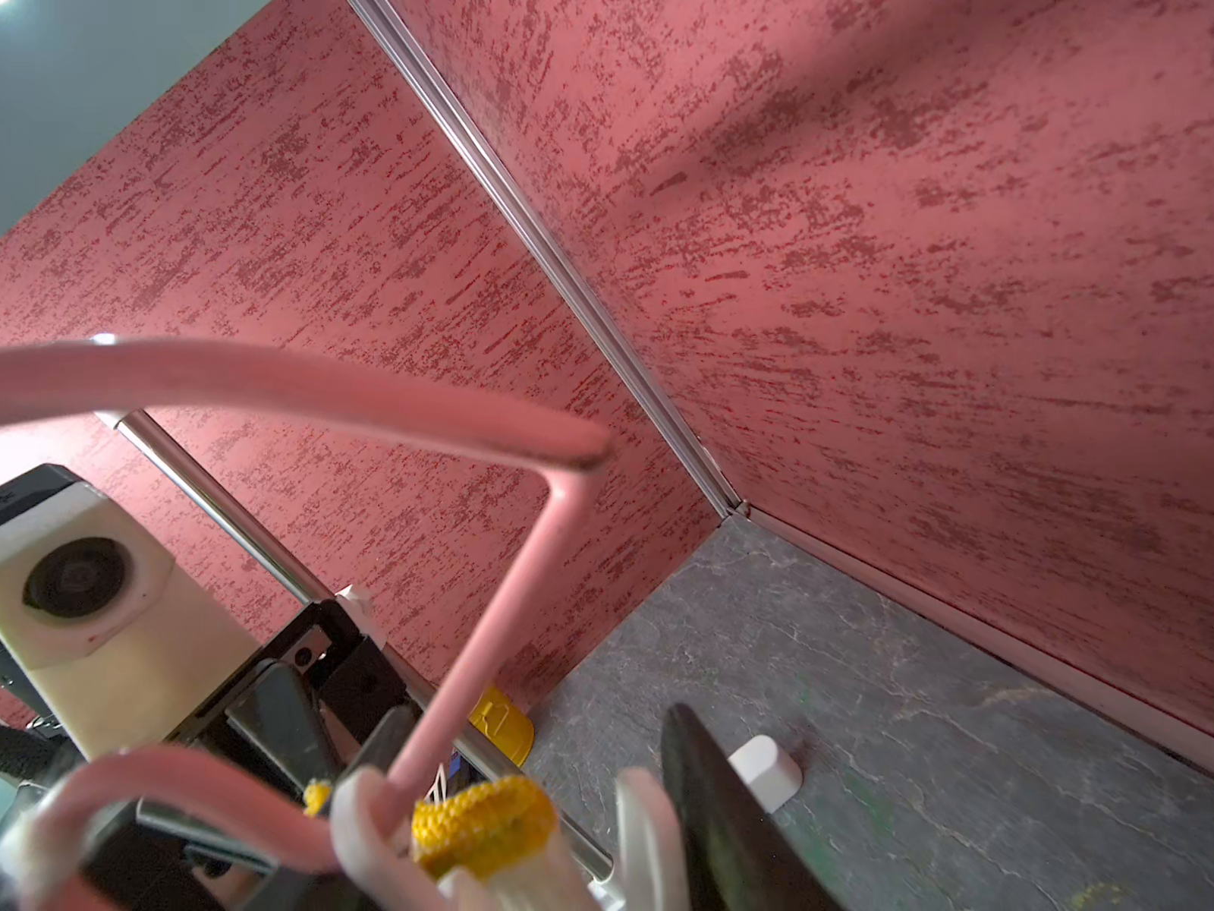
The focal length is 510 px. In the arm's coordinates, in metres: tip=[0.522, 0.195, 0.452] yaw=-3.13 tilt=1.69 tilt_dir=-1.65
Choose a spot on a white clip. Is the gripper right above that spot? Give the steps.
White clip: at (355, 822)
Spot straight below the gripper: (539, 736)
Offset right in the picture: about -0.012 m
Offset up in the picture: about -0.026 m
Picture right, in the arm's axes = (cos(yaw), sin(yaw)) = (cos(-3.13), sin(-3.13)) = (-1.000, -0.012)
Picture up, in the arm's axes = (-sin(yaw), cos(yaw)) = (0.012, -1.000)
Move = offset right * picture right + offset up * picture up = -0.012 * (-1.000, -0.012) + (-0.026) * (0.012, -1.000) = (0.012, 0.026) m
Target = tip + move = (0.522, 0.195) + (0.012, 0.026) = (0.534, 0.221) m
Length of the move = sqrt(0.012^2 + 0.026^2) = 0.029 m
Lined up (within 0.02 m)? 0.029 >= 0.02, so no
